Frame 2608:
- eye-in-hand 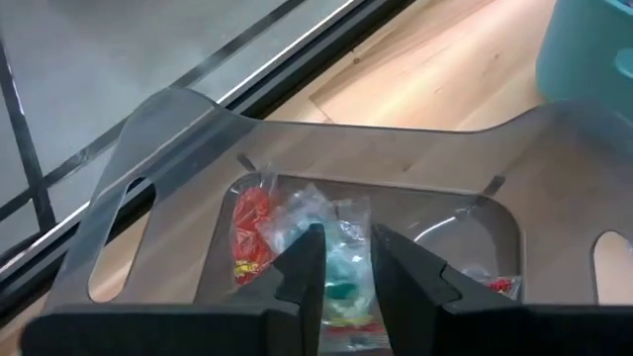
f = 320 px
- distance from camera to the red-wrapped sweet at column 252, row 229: 18.4 centimetres.
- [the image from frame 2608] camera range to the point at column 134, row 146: 14.1 centimetres.
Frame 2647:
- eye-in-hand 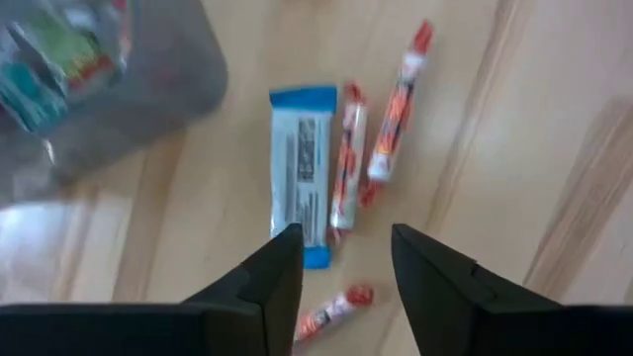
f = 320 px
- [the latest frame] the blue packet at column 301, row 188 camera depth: 16.2 centimetres.
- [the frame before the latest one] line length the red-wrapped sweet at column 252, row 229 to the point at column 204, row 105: 7.4 centimetres.
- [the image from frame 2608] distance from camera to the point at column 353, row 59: 23.1 centimetres.
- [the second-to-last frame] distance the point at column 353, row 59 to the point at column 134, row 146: 15.7 centimetres.
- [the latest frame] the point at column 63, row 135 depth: 17.9 centimetres.
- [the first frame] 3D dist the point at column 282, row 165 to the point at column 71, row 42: 213.0 centimetres.
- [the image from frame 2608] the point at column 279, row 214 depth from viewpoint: 18.5 centimetres.
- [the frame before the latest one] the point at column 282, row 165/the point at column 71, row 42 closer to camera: The point at column 282, row 165.
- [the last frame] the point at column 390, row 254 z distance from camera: 16.9 centimetres.
